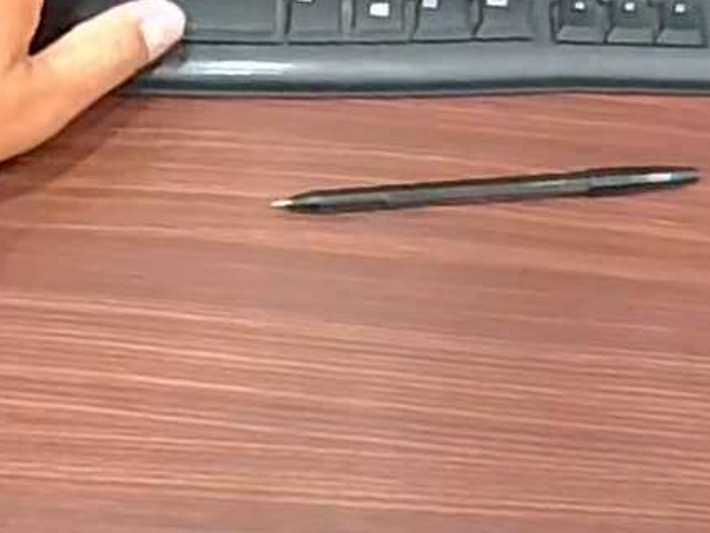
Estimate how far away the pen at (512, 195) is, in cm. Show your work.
Opposite edges: (272, 206), (698, 176)
True span parallel to the image plane ~ 15.3 cm
Apparent span = sqrt((698 - 272)**2 + (206 - 176)**2) = 427 px
Focal length ~ 1090 px
Distance from the camera = focal length * true span / apparent span = 1090 * 15.3 / 427 = 39.1 cm
